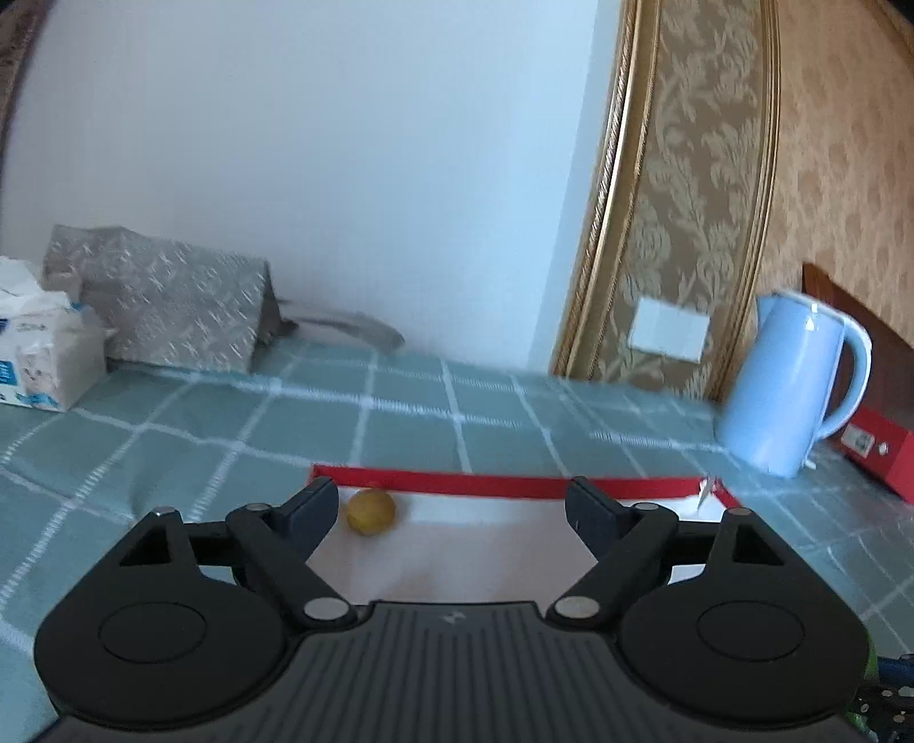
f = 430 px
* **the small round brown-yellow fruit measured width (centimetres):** 2.9
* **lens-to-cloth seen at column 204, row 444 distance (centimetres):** 28.1
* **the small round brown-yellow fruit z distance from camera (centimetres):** 23.5
